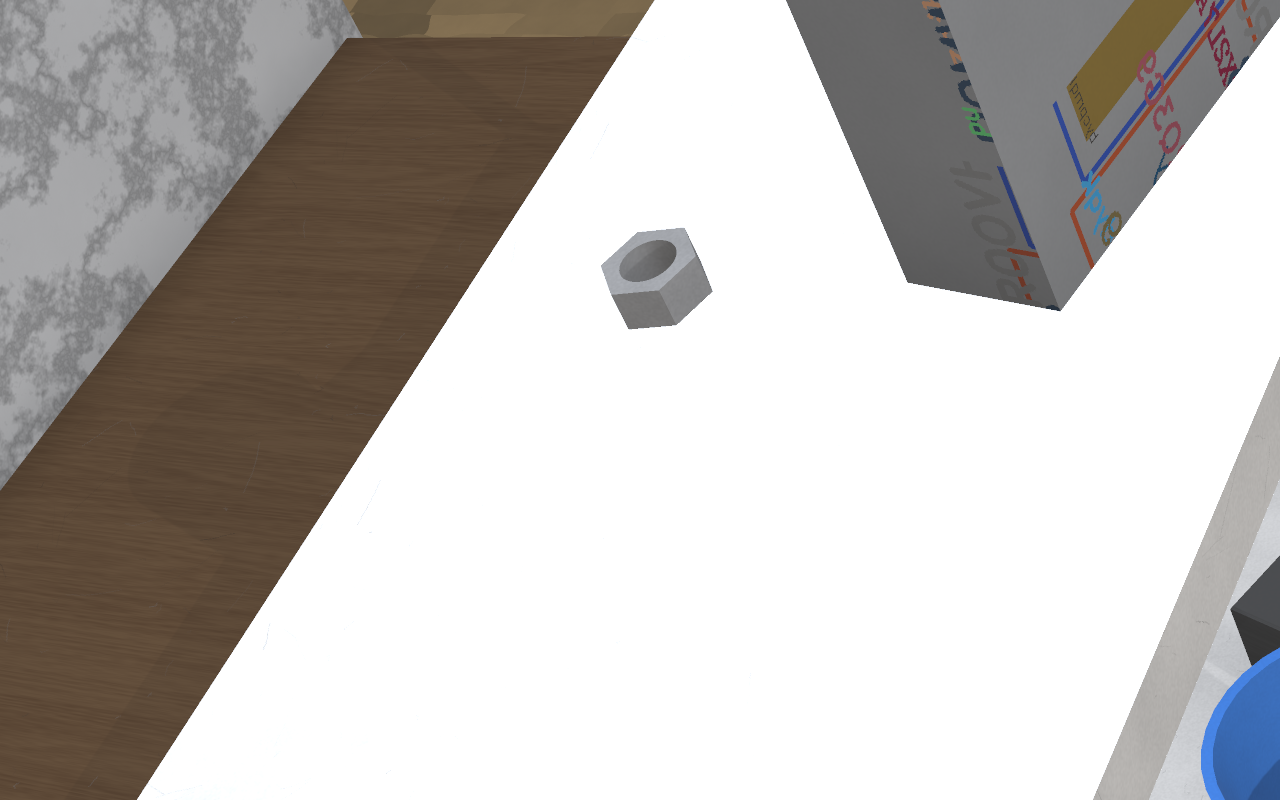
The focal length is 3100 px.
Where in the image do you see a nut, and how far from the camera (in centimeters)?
(656, 278), 63.7 centimeters

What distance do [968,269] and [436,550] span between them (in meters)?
0.12

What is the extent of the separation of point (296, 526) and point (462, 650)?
39.91 inches

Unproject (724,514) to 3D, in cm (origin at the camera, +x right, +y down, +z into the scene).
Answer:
(1.6, 2.2, 59.1)

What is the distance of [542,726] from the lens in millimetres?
568

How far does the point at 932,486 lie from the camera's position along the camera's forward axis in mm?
575

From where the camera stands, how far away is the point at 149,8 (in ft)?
5.88

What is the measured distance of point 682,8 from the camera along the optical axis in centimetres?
72.7

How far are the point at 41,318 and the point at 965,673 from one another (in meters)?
1.26

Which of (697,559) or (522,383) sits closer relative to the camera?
(697,559)

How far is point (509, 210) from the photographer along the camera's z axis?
173.1 cm

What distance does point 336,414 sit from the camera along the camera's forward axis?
1.65 meters

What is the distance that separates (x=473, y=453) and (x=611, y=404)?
3.0 centimetres

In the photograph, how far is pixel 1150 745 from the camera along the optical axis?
1.721 feet

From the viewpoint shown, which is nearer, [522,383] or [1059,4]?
[1059,4]

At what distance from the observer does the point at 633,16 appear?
3.54 m

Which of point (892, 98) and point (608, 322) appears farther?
point (608, 322)

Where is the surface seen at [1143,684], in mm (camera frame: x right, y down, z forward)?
(85, 48, 521)
